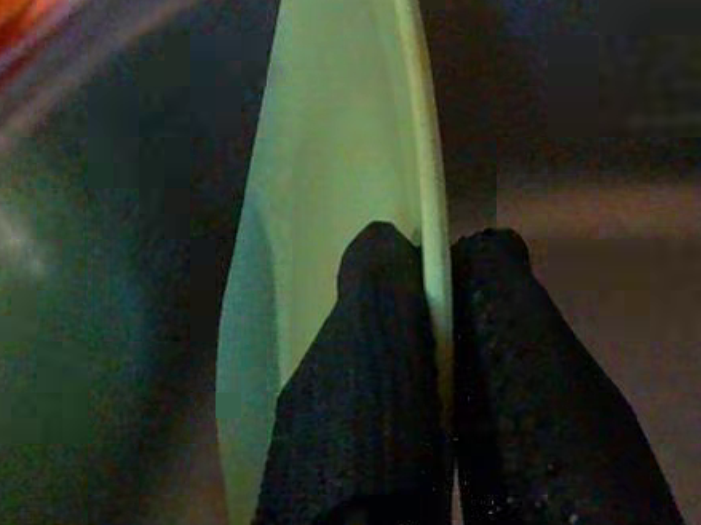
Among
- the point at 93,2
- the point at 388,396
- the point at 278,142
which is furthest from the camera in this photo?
the point at 93,2

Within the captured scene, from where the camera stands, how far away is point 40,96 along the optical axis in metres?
0.254

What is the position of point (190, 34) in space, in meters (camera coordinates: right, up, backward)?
(-0.075, 0.106, -0.292)

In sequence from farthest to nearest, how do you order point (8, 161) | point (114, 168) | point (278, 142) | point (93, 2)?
point (93, 2) > point (114, 168) > point (8, 161) > point (278, 142)

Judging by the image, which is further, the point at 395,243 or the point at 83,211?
the point at 83,211

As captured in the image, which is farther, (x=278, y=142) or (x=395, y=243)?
(x=278, y=142)

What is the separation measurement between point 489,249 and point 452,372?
17 mm

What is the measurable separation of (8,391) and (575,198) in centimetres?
27.8

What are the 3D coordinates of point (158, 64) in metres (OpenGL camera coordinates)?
(-0.087, 0.090, -0.286)

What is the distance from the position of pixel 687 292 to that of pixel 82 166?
0.952 ft

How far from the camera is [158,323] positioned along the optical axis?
0.292m

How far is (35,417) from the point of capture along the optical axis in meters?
0.236

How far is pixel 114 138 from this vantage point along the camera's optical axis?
27.0cm

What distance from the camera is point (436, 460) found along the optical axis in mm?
64

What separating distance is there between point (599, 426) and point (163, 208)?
0.847 feet

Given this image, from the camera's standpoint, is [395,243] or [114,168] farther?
[114,168]

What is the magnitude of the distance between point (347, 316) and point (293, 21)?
0.137m

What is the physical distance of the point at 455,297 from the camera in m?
0.079

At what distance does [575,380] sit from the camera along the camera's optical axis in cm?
6.4

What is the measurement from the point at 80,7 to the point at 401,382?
31.6 centimetres

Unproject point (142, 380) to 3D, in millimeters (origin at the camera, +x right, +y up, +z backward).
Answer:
(-89, -50, -283)

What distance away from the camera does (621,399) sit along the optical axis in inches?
2.58

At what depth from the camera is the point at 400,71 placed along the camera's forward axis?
0.289 feet
